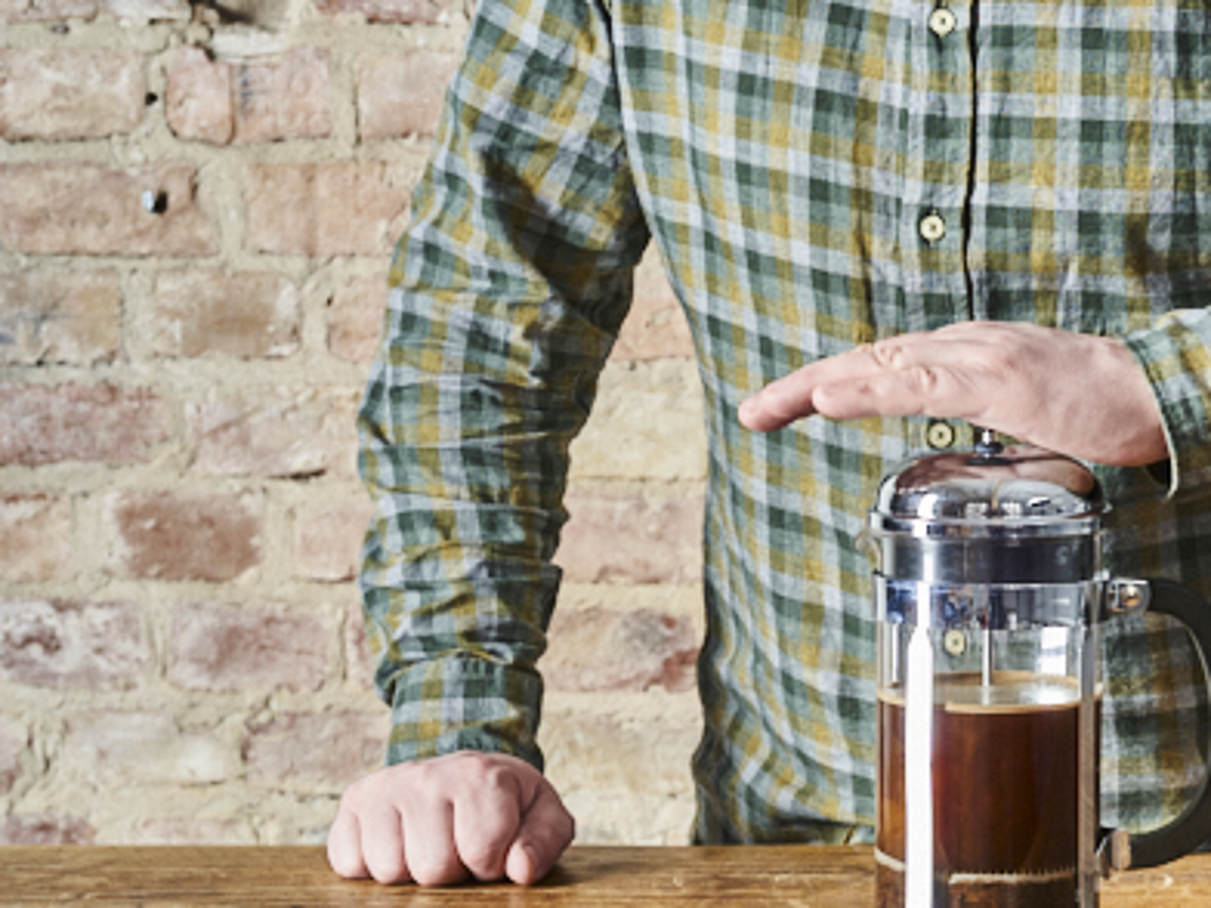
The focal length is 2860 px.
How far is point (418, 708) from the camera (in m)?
1.495
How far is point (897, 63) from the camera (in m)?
1.487
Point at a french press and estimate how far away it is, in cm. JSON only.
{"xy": [1011, 711], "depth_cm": 114.1}
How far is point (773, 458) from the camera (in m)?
1.575
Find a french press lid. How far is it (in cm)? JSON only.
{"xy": [990, 517], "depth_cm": 112.4}
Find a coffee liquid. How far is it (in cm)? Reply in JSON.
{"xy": [990, 819], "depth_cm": 114.7}
